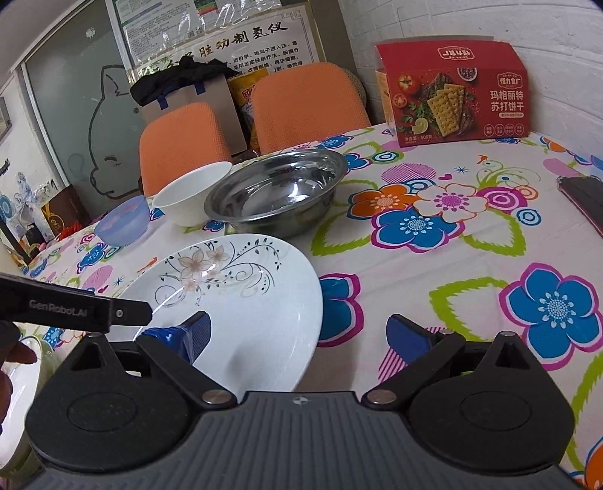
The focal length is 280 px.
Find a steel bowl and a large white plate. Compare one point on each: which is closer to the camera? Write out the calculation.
Steel bowl: pixel (277, 196), depth ≈ 29.8 cm
Large white plate: pixel (258, 288), depth ≈ 20.1 cm
Depths: 20.1 < 29.8
Closer to the camera: large white plate
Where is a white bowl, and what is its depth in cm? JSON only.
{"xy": [187, 206], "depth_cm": 29.7}
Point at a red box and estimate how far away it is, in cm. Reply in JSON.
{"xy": [444, 89], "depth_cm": 30.1}
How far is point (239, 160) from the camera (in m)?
1.09
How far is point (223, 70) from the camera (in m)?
0.98
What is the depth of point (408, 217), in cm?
23.5
